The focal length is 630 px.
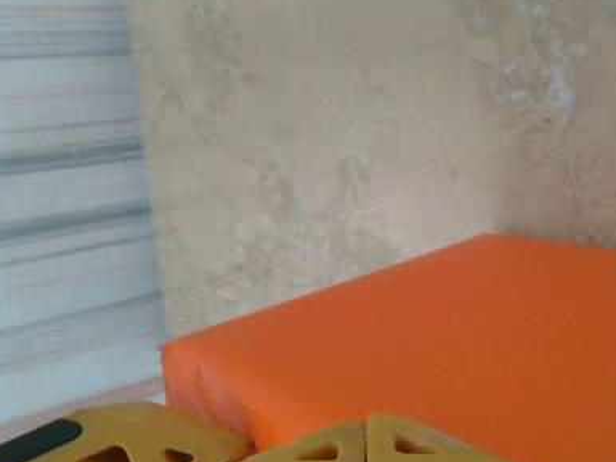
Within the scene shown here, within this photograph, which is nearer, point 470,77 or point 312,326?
point 312,326

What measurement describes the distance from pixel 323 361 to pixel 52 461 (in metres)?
0.062

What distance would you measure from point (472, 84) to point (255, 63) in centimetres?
20.6

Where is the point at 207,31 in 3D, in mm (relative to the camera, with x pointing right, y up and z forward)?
(-77, 155, 495)

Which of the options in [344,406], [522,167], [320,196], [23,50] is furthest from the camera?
[23,50]

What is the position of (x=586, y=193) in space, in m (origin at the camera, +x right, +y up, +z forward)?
(0.105, 0.014, 0.230)

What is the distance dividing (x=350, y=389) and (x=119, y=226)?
0.644m

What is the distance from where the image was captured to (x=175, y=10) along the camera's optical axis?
0.545m

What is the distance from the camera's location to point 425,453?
0.079 m

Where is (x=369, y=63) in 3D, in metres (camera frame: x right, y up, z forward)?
(0.033, 0.088, 0.329)

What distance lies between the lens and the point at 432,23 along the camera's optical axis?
0.283m

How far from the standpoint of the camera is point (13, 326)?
0.714m

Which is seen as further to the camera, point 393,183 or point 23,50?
point 23,50

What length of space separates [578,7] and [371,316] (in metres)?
0.137

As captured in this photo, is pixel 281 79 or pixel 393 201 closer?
pixel 393 201

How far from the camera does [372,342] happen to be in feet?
0.533

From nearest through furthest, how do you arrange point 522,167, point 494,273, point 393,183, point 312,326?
point 312,326, point 494,273, point 522,167, point 393,183

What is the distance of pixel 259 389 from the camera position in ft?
0.481

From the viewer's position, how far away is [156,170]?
0.676 metres

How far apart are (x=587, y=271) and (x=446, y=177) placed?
0.106 m

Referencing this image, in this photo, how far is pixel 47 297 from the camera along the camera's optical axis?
2.375 ft

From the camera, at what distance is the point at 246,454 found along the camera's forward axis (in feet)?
0.482

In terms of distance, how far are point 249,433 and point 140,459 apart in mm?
24
